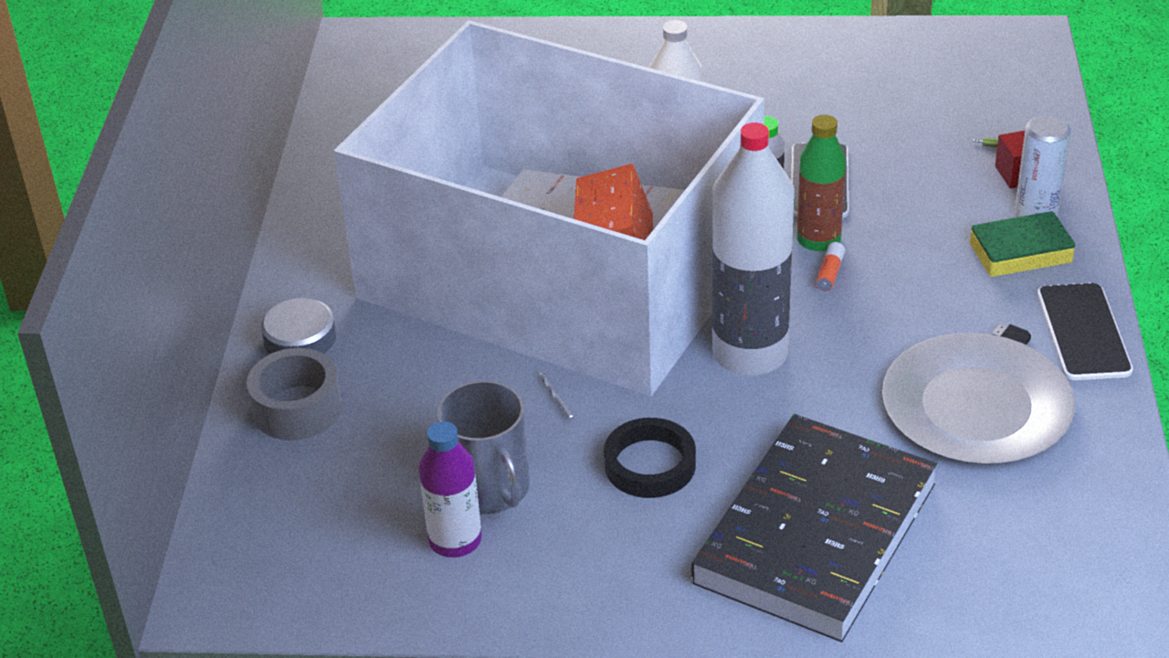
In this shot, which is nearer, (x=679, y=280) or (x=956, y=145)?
(x=679, y=280)

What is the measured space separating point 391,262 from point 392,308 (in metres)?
0.074

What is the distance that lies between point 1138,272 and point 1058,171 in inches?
44.42

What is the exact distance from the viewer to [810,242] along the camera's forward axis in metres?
2.417

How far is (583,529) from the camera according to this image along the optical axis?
6.858 feet

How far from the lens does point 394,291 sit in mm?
2349

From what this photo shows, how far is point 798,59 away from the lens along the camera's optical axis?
8.984 feet

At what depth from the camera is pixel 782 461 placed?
2.109 m

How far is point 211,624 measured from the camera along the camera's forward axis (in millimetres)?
2012

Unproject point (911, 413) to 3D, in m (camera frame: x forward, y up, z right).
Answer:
(2.187, -0.094, 0.363)

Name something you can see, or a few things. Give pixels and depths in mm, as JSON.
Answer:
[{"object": "can", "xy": [299, 326], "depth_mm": 2302}, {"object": "bottle", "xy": [821, 186], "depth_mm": 2357}]

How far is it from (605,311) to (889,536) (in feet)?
1.333

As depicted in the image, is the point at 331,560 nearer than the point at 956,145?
Yes

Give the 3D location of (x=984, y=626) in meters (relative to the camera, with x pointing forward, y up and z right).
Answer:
(1.970, -0.297, 0.399)

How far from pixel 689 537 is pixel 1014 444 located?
1.229 feet

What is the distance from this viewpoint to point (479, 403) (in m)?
2.126

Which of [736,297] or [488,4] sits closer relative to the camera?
[736,297]

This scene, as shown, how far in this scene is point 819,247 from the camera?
95.20 inches
